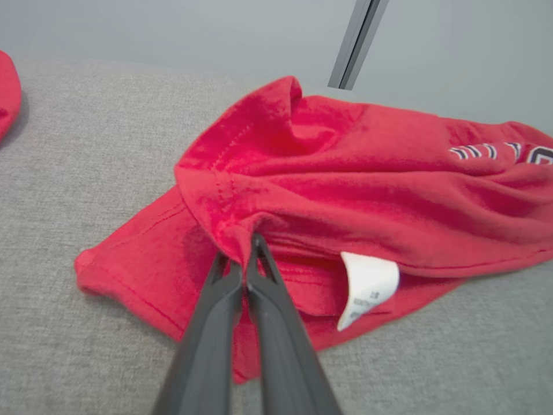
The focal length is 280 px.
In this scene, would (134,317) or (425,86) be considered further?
(425,86)

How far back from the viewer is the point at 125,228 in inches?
5.18

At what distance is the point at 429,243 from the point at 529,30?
2.639 feet

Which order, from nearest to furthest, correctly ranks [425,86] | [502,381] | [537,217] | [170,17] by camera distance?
[502,381], [537,217], [170,17], [425,86]

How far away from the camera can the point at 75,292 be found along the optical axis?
0.366 ft

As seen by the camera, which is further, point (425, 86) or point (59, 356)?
point (425, 86)

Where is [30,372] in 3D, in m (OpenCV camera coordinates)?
(-0.090, 0.060, 0.089)

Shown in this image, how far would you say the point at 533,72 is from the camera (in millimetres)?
715

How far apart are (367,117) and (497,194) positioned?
0.085 m

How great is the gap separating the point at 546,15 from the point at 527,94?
0.609ft

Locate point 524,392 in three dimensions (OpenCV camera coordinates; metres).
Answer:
(0.114, 0.085, 0.129)

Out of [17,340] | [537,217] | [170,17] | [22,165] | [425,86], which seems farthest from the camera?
[425,86]

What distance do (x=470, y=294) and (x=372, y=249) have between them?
0.077 m

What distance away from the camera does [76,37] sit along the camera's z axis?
0.508 meters

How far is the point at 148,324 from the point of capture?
0.112 metres

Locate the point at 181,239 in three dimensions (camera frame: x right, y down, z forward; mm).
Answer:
(-45, 15, 129)

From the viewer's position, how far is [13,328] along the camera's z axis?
0.097 m

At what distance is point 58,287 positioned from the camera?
0.364 feet

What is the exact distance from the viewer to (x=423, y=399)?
0.386ft

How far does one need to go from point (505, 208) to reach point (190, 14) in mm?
587

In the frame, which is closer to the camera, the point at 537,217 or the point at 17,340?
the point at 17,340

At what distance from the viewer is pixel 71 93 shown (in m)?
0.225

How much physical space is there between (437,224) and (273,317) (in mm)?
117
